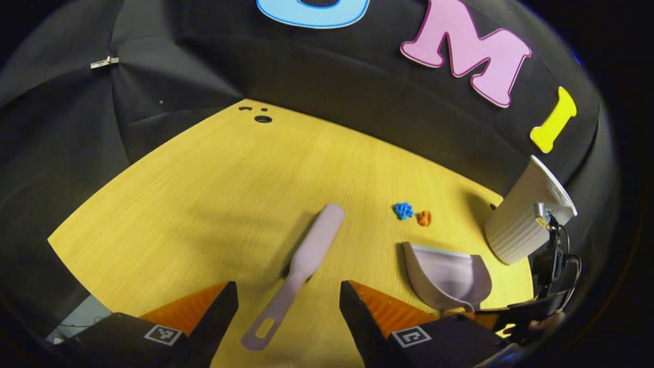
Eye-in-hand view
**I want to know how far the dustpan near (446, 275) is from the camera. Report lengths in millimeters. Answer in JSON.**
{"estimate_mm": 326}

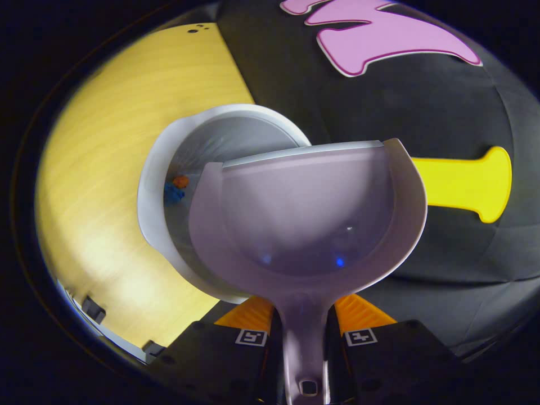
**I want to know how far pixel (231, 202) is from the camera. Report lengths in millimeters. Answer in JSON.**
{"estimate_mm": 178}

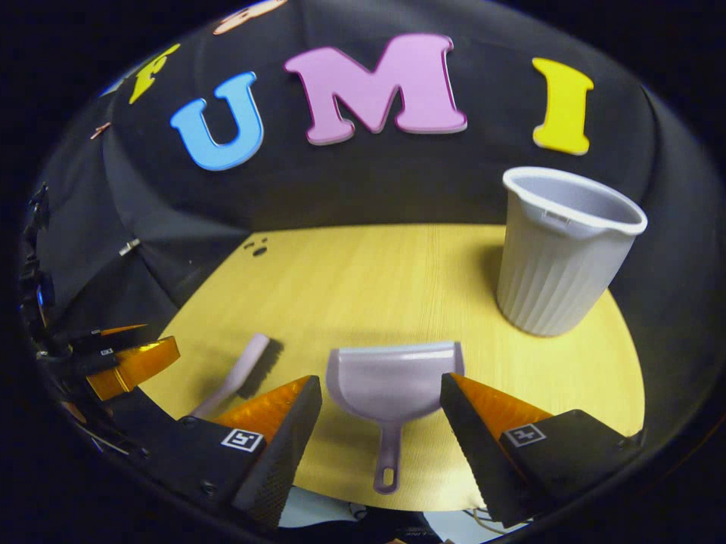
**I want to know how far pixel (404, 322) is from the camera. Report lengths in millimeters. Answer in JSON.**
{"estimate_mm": 432}

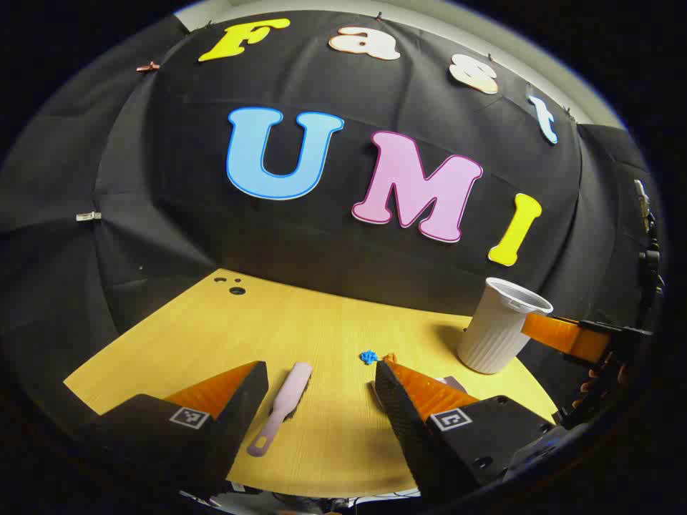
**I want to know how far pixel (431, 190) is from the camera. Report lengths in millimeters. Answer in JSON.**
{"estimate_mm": 561}

